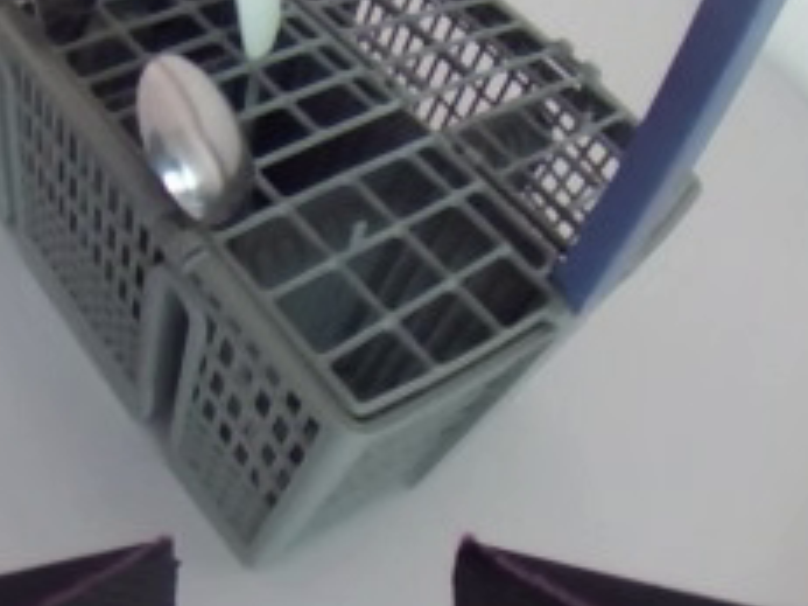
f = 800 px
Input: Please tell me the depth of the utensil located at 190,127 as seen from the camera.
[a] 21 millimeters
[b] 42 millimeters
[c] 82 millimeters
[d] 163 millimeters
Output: d
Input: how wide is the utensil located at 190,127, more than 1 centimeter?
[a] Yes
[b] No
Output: a
